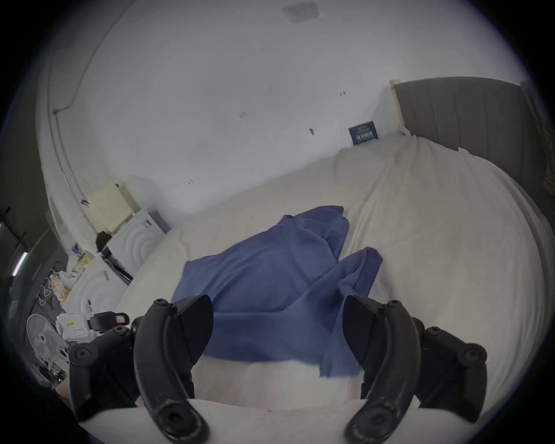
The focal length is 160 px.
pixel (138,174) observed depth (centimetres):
118
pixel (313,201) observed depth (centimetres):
55
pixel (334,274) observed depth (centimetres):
27
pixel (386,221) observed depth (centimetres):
32
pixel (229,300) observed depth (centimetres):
37
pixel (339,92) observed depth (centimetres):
72
